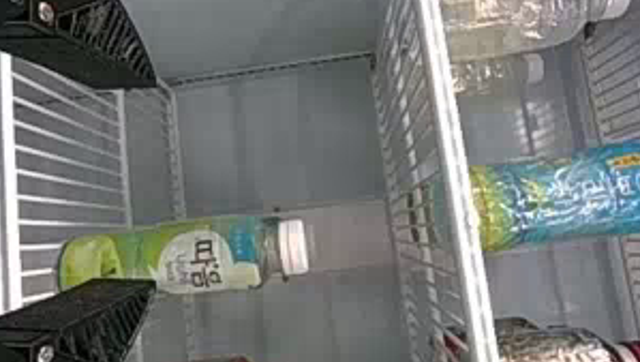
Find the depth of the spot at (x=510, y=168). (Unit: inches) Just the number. 13.1
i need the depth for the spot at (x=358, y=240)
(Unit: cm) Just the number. 60.3
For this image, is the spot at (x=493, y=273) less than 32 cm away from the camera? nope
